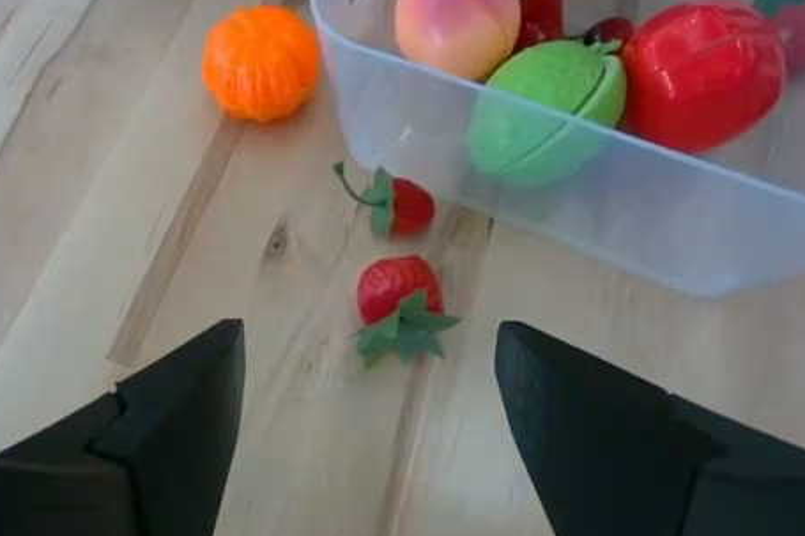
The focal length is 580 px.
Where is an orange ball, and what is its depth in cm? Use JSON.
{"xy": [260, 64], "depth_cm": 24.2}
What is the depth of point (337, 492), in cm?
20.2
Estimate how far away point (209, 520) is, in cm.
8.6
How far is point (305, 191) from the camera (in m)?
0.253
